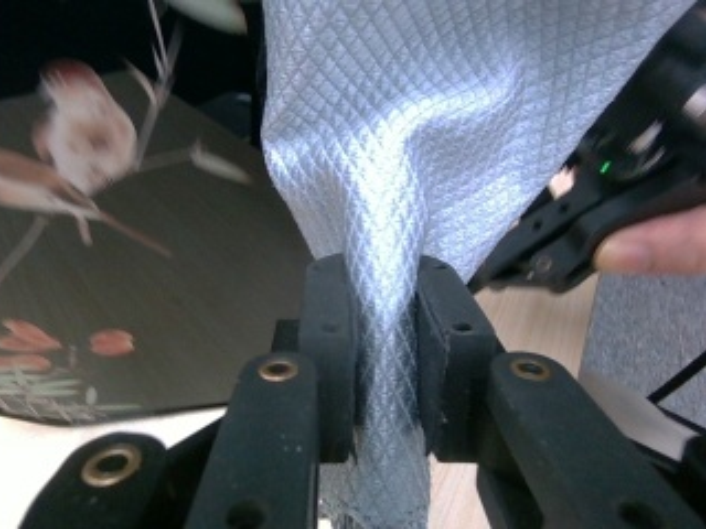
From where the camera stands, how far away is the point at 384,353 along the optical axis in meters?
0.081

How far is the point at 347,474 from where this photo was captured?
8.4 centimetres

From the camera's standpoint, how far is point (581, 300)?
0.971 feet

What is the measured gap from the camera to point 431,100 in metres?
0.084

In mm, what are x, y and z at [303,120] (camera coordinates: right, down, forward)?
(-9, -25, 84)

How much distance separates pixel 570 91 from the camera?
0.315ft

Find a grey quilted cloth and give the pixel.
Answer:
[435,144]

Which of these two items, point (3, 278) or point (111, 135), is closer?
point (111, 135)

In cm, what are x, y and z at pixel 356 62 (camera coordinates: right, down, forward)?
(0.0, -3.3, 7.8)

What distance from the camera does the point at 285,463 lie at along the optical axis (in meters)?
0.051

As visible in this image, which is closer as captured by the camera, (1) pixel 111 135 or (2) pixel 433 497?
(1) pixel 111 135

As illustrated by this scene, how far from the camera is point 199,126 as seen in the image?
4.39 inches

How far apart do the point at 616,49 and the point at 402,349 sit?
69 mm

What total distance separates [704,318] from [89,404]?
1186mm

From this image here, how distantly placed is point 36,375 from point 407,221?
172 millimetres

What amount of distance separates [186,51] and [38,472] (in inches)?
8.77

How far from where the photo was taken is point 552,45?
91 millimetres

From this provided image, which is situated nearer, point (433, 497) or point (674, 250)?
point (674, 250)
